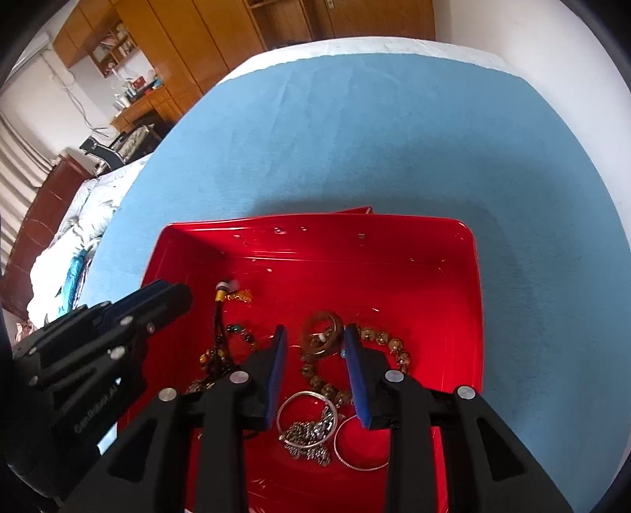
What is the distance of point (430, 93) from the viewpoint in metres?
0.297

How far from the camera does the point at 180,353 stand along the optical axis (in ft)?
0.637

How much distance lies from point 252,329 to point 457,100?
445 mm

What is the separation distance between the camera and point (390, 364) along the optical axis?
6.24 inches

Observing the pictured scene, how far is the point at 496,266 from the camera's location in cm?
16.9

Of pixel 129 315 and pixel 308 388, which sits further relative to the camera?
pixel 308 388

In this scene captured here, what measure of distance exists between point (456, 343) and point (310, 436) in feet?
0.396

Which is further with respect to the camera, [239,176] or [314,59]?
[314,59]

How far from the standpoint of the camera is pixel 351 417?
14.8 cm

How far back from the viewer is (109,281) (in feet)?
0.929

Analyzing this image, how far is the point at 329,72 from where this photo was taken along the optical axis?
0.392m

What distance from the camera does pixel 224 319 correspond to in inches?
8.10

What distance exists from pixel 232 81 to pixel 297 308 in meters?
0.704

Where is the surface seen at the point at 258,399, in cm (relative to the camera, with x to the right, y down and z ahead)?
(-1.8, 4.1, 6.7)

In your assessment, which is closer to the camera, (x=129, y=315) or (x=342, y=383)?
(x=129, y=315)

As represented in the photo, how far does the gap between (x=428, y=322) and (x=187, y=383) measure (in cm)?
21.4

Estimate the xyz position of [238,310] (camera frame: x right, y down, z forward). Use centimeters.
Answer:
(-6.9, 3.7, 20.7)

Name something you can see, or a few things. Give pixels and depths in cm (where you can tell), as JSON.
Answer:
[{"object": "red tray", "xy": [465, 276], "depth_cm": 13.2}, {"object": "silver chain", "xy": [307, 434]}, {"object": "brown ring", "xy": [322, 335]}, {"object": "blue cloth", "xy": [355, 130], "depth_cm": 27.7}, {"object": "brown bead bracelet", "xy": [386, 343]}]
